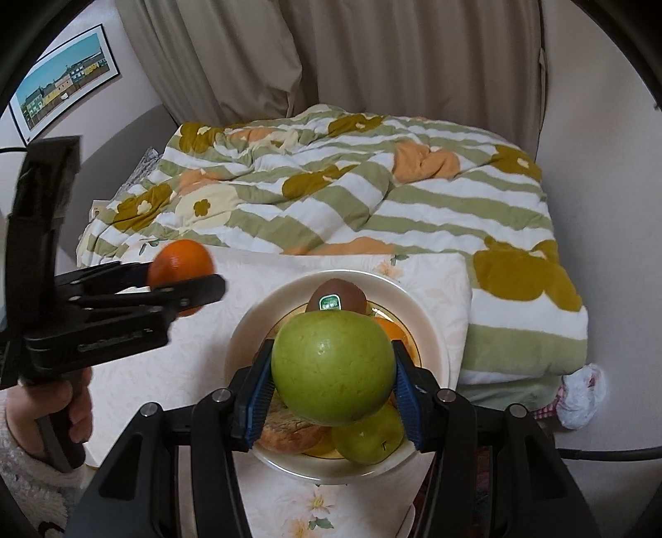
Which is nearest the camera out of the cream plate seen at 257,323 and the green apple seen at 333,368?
green apple

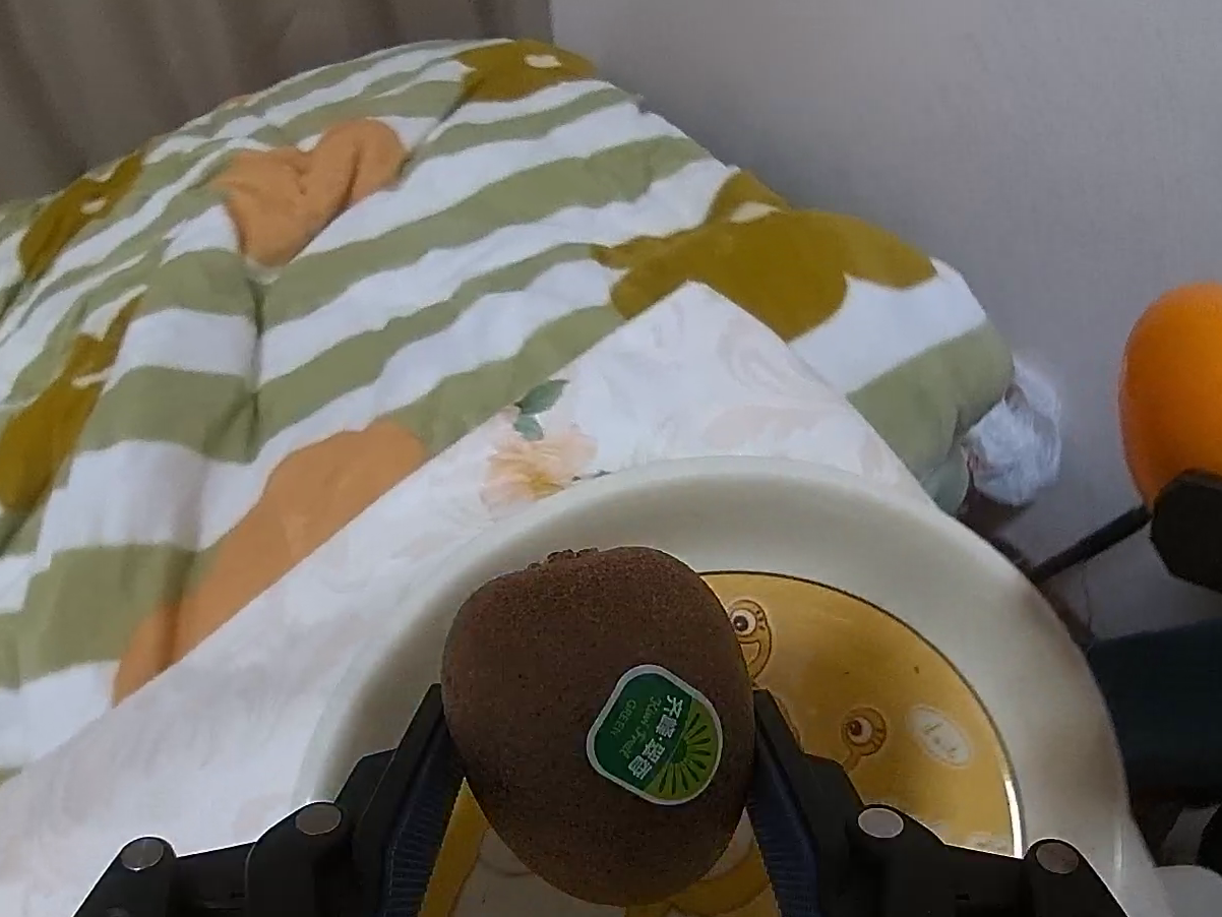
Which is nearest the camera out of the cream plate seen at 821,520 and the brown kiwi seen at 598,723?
brown kiwi

